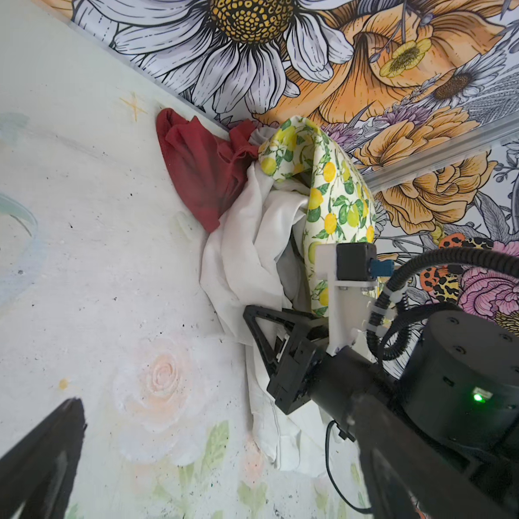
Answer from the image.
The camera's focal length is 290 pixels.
Tell me the up/down offset of the red cloth seen at (x=206, y=163) relative to the end effector's line of sight in the wrist image.
Roughly 1.9 cm up.
Point the gripper at the lemon-print cloth seen at (x=302, y=152): going by the camera picture, up or down?
That's a move up.
The red cloth seen at (x=206, y=163): how far in front of the fingers, along the direction the hand points?
Approx. 29.2 cm.
What forward advance puts the fingertips level with the lemon-print cloth seen at (x=302, y=152)?
Approximately 30.5 cm.
